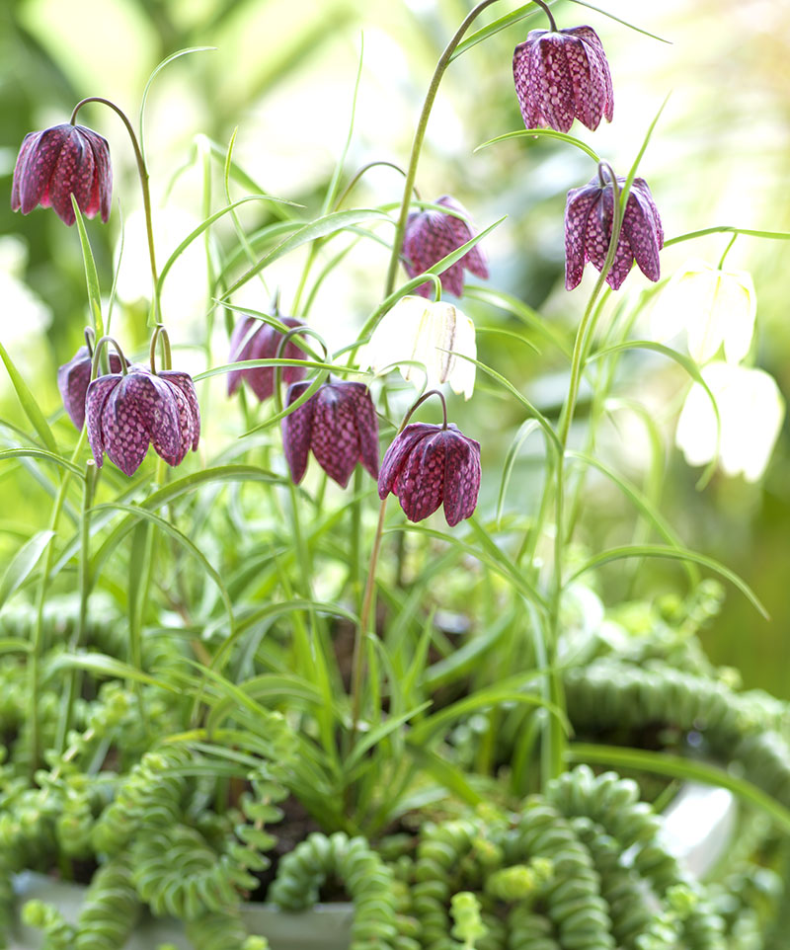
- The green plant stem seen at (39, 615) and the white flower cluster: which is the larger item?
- The green plant stem
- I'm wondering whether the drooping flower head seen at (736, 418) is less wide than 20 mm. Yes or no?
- No
